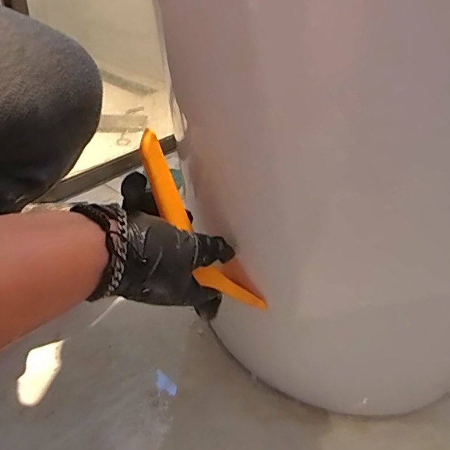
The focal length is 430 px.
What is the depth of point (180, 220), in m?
0.308
